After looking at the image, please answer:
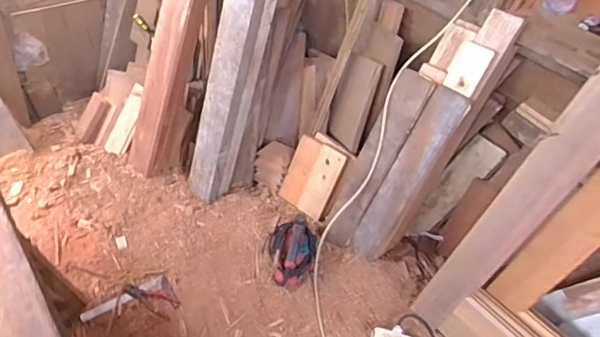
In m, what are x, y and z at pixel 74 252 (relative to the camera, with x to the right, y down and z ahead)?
(-0.815, 0.302, 1.545)

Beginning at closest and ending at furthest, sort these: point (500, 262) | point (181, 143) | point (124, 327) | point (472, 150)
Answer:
1. point (500, 262)
2. point (124, 327)
3. point (472, 150)
4. point (181, 143)

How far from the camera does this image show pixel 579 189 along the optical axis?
1121 mm

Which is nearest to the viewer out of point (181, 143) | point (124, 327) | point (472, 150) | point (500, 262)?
point (500, 262)

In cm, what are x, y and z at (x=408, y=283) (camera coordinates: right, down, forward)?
(35.5, 38.8, 164.9)

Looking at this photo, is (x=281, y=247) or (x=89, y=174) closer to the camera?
(x=281, y=247)

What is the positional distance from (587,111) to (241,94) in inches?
38.32

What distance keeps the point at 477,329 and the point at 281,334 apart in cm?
56.9

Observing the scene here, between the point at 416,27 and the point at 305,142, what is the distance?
57.2 cm

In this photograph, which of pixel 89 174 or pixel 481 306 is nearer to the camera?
pixel 481 306

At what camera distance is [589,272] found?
5.082 feet

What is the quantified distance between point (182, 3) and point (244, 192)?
79.5cm

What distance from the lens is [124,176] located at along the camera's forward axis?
5.915ft

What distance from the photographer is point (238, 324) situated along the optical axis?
151.2 cm

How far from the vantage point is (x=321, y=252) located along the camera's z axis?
167.6cm

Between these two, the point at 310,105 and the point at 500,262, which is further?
the point at 310,105

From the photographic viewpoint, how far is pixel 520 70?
1.493m

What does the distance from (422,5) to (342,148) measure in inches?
22.00

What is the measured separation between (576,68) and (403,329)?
91.8 cm

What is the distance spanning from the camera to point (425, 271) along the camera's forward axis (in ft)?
5.495

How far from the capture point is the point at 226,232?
1706 millimetres

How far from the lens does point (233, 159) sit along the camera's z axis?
5.771 feet

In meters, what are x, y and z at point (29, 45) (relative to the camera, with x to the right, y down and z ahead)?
(-1.184, -0.535, 1.794)
